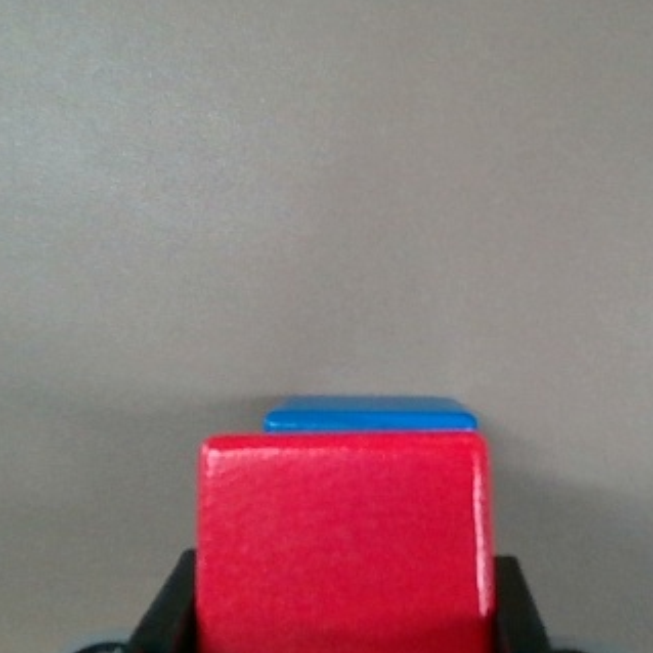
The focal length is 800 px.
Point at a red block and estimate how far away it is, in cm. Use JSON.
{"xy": [344, 543], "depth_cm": 14.2}
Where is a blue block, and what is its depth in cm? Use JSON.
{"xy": [308, 414], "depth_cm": 19.6}
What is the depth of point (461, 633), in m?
0.139
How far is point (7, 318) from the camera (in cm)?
22.2
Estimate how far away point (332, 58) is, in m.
0.229
